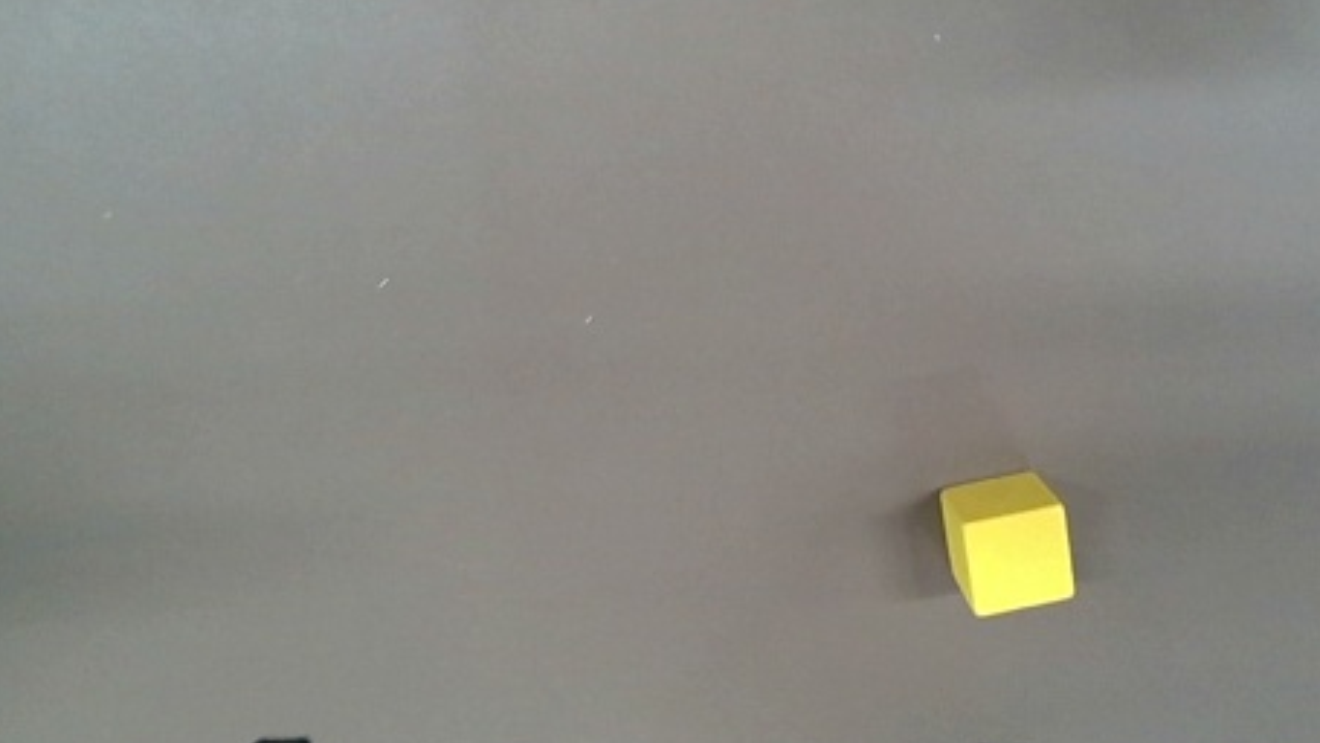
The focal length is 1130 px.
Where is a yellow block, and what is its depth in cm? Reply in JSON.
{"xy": [1008, 535], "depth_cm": 52.8}
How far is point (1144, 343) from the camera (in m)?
0.556
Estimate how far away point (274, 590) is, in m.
0.573
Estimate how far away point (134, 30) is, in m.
0.505
